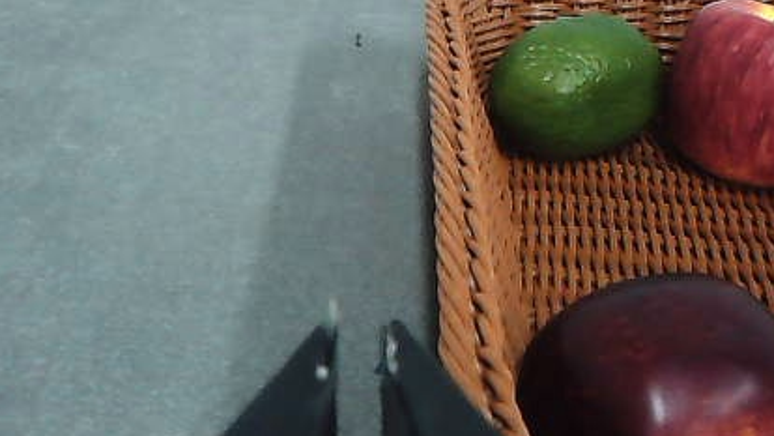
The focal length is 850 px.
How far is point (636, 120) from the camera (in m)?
0.349
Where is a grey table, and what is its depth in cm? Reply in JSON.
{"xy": [62, 184], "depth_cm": 34.4}
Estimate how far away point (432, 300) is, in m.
0.302
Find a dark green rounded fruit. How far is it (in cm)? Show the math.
Location: (576, 85)
Endpoints: (490, 86), (657, 86)
Span in pixels = 657 - 490 = 167 px
Actual span ≈ 6.8 cm
Distance from the camera = focal length × actual span / span in pixels = 850 × 6.8 / 167 = 34.6 cm
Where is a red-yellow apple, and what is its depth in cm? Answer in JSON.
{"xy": [763, 88], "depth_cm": 31.8}
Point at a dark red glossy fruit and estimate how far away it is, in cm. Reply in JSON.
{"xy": [670, 393], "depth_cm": 18.8}
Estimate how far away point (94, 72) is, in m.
0.423
